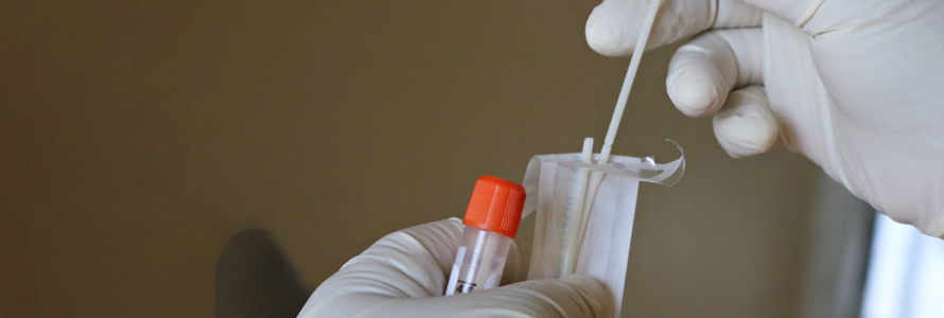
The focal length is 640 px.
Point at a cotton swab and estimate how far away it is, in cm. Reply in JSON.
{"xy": [578, 212], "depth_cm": 19.7}
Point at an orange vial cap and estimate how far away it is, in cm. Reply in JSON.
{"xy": [495, 206], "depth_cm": 17.3}
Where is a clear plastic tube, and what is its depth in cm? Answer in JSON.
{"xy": [478, 261], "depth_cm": 18.6}
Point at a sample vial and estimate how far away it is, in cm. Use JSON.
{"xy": [486, 234], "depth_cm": 18.3}
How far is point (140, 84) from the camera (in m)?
0.230
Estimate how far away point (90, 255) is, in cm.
22.3
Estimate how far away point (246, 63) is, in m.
0.259
